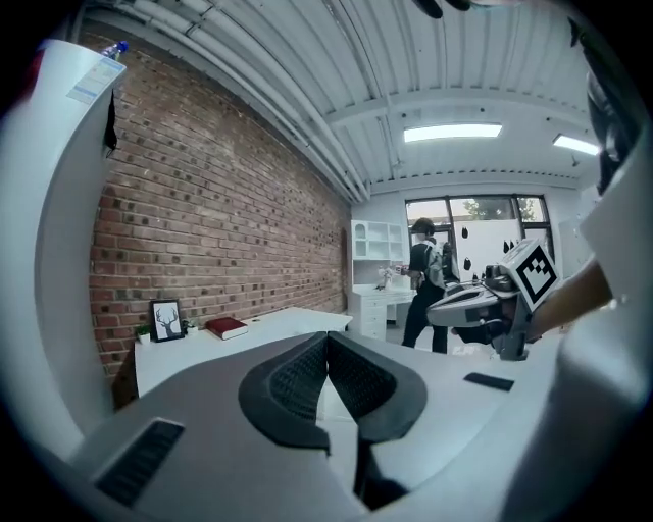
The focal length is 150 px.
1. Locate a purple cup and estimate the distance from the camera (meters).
I can't spot any purple cup.
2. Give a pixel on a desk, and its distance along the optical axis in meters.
(256,331), 0.81 m
